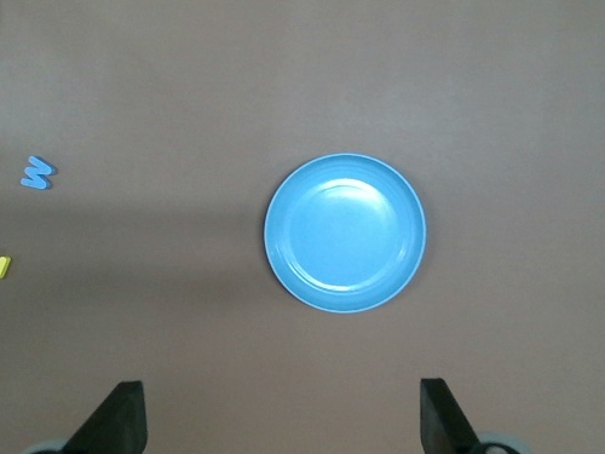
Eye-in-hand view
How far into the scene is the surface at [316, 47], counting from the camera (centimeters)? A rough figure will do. about 57 cm
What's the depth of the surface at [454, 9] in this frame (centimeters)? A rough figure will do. about 56 cm
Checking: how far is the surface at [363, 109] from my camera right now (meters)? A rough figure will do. about 0.58 m
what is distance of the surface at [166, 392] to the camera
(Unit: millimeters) about 627 mm
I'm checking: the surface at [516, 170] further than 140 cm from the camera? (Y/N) N
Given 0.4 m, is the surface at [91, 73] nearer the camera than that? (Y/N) N
